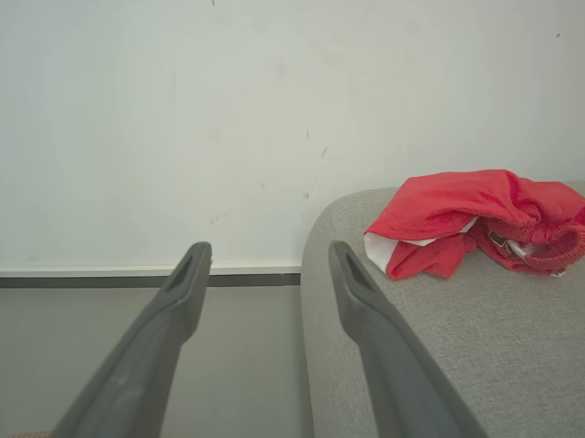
The depth of the spot at (131, 223) exceeds that of the spot at (145, 41) by 16 cm.
Ranking the spot at (249, 403) and the spot at (548, 144) by depth, the farther comes out as the spot at (548, 144).
From the lens, the spot at (42, 36) is about 47 cm away.
Measured from the camera, the spot at (507, 42) is 50 cm away.
From the lens, the spot at (99, 146) is about 56 cm away.
